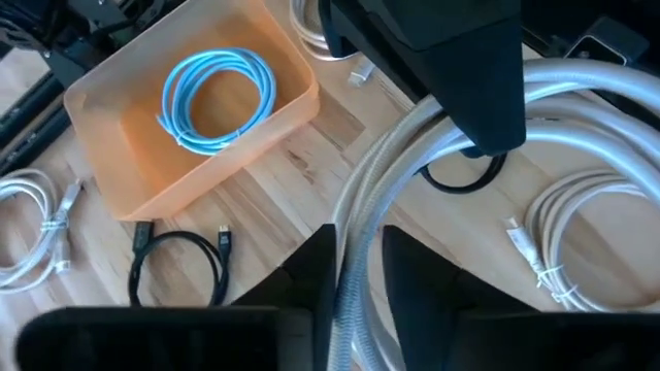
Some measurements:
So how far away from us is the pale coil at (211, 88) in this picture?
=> 43 centimeters.
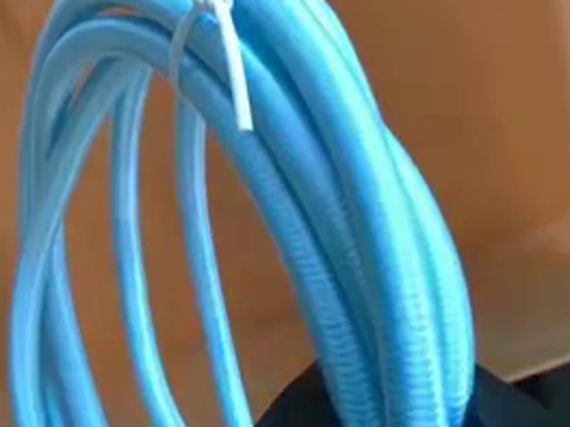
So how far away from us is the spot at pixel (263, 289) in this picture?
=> 26 centimeters.
